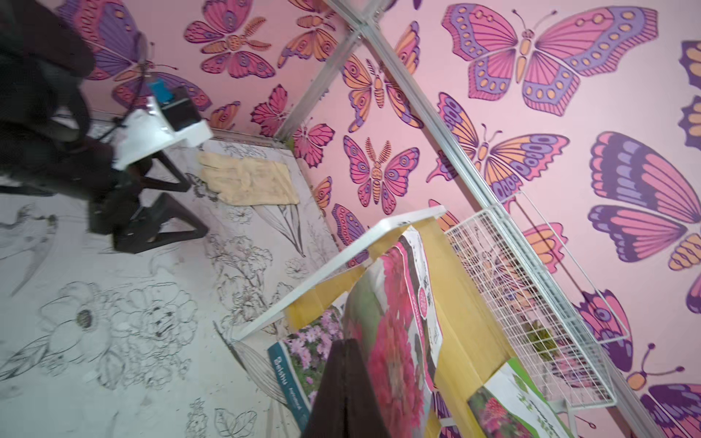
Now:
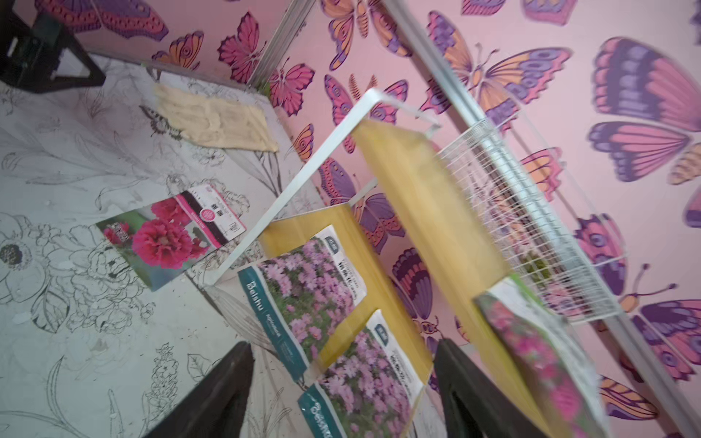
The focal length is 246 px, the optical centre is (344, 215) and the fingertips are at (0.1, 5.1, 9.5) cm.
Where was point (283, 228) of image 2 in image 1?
[305, 299]
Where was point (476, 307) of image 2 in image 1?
[470, 409]
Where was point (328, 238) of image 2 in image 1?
[344, 306]
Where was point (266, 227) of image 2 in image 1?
[291, 303]
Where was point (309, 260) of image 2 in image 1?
[326, 330]
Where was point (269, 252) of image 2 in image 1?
[292, 323]
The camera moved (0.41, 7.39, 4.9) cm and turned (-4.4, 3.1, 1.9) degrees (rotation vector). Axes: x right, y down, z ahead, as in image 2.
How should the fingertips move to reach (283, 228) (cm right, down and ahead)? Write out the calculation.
In image 1: (305, 299)
Lens distortion: small, but non-square pixels can throw off triangulation
Depth ≈ 32.2 cm
Right of the camera = (x − centre x) × depth / focal length = (283 − 344) × 32.2 / 246 = -8.0 cm
Down from the camera = (y − centre y) × depth / focal length = (228 − 215) × 32.2 / 246 = 1.7 cm
Offset = (right, down, depth) − fingertips = (-8.0, 1.7, 32.2) − (0.1, 5.1, 9.5) = (-8.1, -3.4, 22.7) cm
Would the fingertips close on that exact spot? no
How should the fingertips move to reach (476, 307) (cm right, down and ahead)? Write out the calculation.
In image 1: (470, 409)
Lens distortion: small, but non-square pixels can throw off triangulation
Depth ≈ 18.7 cm
Right of the camera ≈ 10.1 cm
Down from the camera ≈ 6.5 cm
Offset = (right, down, depth) − fingertips = (10.1, 6.5, 18.7) − (0.1, 5.1, 9.5) = (10.0, 1.4, 9.2) cm
Would the fingertips close on that exact spot? no
